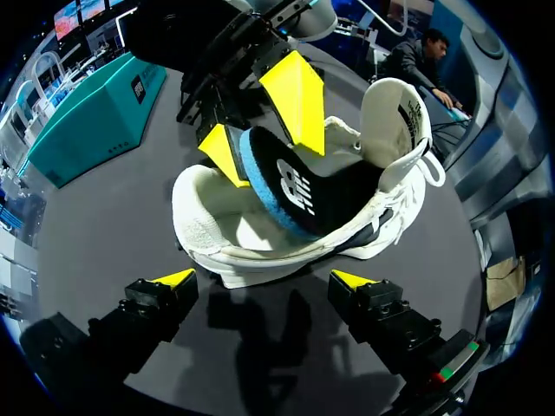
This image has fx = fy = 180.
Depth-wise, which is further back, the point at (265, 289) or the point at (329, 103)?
The point at (329, 103)
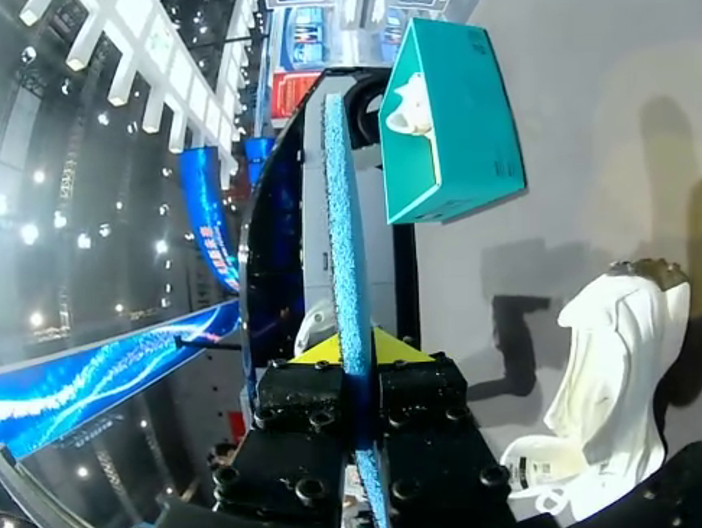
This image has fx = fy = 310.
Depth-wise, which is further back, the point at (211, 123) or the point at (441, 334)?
The point at (211, 123)
